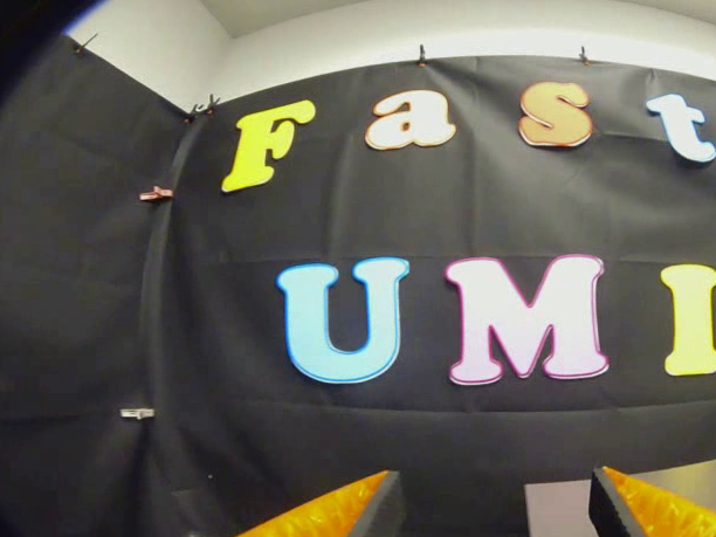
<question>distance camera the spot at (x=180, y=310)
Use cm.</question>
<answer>106</answer>
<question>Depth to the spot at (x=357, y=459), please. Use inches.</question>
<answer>31</answer>
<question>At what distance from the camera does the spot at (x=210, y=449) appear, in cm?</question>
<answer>94</answer>
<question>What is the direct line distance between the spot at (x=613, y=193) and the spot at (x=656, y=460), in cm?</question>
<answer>75</answer>
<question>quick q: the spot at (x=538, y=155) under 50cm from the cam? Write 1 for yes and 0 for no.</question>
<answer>0</answer>
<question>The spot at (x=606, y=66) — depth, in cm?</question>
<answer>83</answer>
